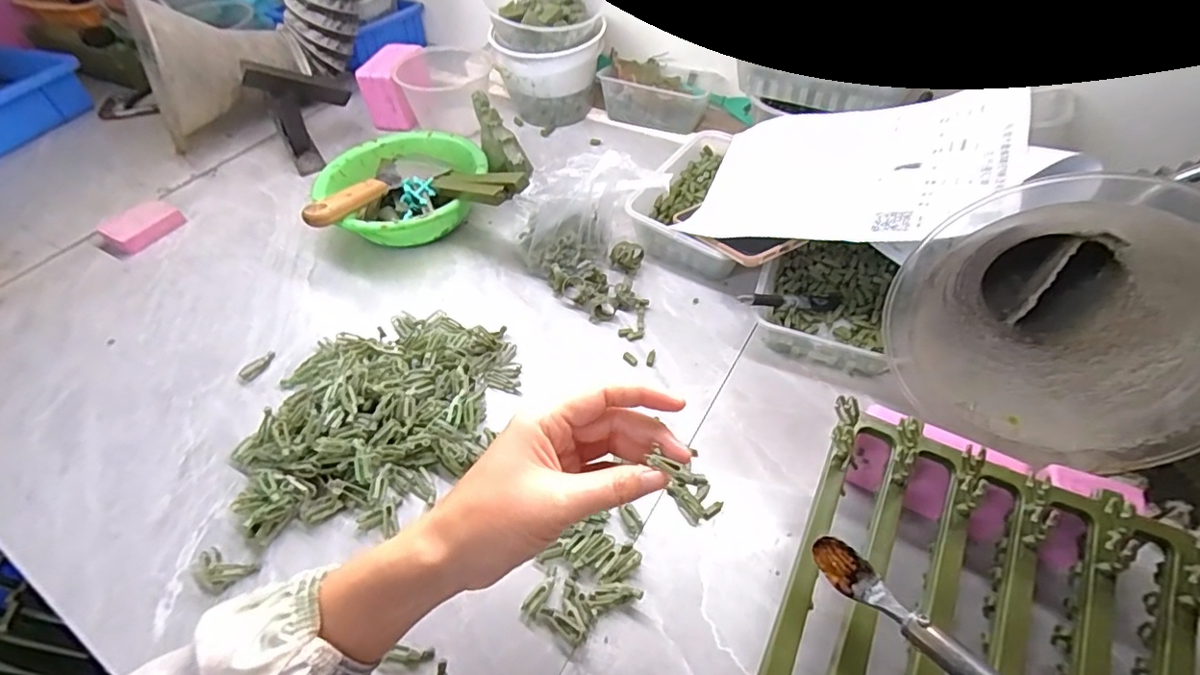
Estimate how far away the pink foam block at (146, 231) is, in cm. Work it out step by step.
Edge pixels: (104, 246), (177, 208)
Real size ≈ 10.6 cm
Size in pixels = sqrt((177 - 104)^2 + (246 - 208)^2) = 82 px
Focal length ≈ 550 px
Distance from the camera = focal length * real size / size in pixels = 550 * 10.6 / 82 = 71.1 cm
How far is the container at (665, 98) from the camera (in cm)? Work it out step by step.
Edge pixels: (598, 78), (709, 101)
Real size ≈ 17.3 cm
Size in pixels = sqrt((709 - 598)^2 + (101 - 78)^2) = 113 px
Distance from the camera = focal length * real size / size in pixels = 550 * 17.3 / 113 = 84.2 cm
